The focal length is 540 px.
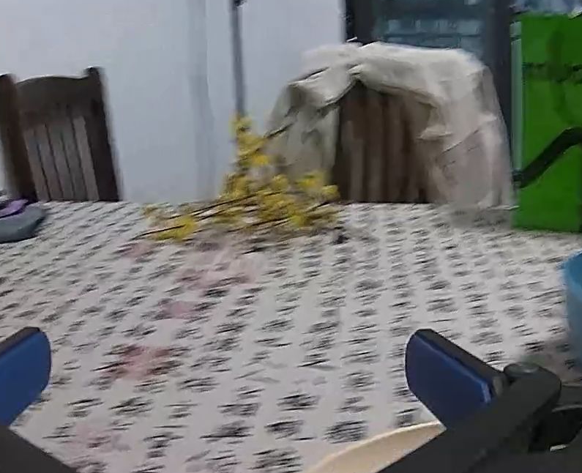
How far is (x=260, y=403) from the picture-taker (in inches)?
13.71

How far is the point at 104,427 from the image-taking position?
31.9cm

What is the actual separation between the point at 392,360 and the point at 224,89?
5.467 ft

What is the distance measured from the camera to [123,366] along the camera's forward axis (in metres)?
0.392

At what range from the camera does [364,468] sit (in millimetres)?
235

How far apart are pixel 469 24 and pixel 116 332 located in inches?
80.26

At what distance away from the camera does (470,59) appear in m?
1.305

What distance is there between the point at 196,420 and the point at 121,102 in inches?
53.30

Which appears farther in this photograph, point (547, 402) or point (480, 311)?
point (480, 311)

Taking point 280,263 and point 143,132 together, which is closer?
point 280,263

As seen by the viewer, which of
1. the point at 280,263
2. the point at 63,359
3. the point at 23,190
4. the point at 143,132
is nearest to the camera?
the point at 63,359

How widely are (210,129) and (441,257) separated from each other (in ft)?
4.977

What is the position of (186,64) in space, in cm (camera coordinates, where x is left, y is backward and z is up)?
(39.9, -201.4, 66.5)

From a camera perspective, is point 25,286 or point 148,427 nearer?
point 148,427

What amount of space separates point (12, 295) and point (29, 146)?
2.039 ft

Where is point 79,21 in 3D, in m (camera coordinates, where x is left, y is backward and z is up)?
(0.541, -1.257, 0.556)

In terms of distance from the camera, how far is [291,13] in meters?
1.914

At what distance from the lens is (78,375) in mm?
375

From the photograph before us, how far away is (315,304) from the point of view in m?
0.493

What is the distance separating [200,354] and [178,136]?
1654 millimetres

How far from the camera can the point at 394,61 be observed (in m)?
1.328

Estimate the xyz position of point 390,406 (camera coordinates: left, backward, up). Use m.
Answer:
(-0.066, -0.341, -0.111)

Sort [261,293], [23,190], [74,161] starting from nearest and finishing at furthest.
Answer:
[261,293] → [23,190] → [74,161]
